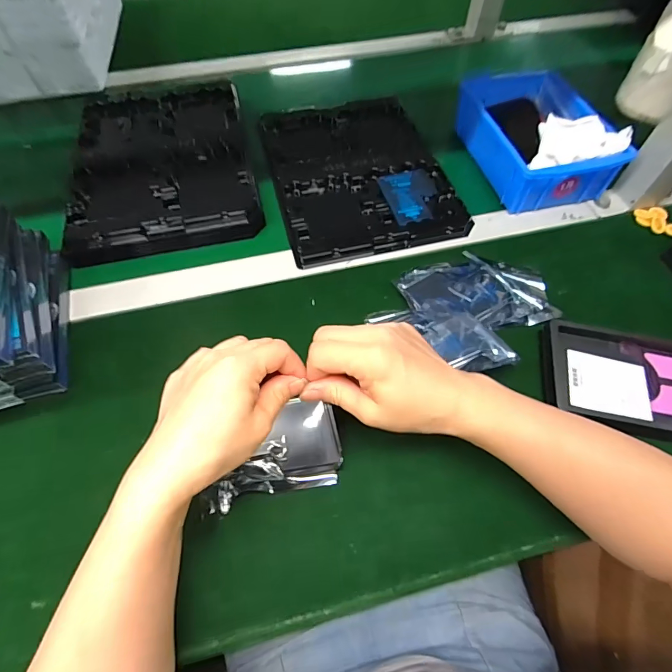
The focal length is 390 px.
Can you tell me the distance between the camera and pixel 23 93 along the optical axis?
0.62 meters

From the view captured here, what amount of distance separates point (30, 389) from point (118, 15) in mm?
747

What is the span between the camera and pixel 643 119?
17.38 inches

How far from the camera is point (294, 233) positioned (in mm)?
446

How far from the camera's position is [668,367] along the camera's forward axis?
364 mm

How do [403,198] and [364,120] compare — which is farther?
[364,120]

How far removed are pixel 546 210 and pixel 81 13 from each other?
0.70m

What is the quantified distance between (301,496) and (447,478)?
11.6 cm

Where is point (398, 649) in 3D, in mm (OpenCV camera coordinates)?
(72, 360, 453)

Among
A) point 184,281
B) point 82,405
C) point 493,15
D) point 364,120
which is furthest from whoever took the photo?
point 493,15

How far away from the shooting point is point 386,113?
0.58 metres

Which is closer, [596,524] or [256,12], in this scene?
[596,524]

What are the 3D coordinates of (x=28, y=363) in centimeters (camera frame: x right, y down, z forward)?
(-24.9, 2.2, 31.8)

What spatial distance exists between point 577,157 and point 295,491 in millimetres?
467

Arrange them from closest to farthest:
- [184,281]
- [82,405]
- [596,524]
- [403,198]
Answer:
[596,524]
[82,405]
[184,281]
[403,198]

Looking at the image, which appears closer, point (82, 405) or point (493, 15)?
point (82, 405)

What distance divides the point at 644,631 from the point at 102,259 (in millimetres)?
698

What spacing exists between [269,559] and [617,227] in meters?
0.53

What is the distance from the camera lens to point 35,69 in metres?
0.60

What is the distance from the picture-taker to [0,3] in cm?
50.4

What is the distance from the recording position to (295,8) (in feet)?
2.74

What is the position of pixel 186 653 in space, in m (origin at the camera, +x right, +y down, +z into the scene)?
(-0.099, 0.210, 0.260)

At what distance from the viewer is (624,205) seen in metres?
0.49
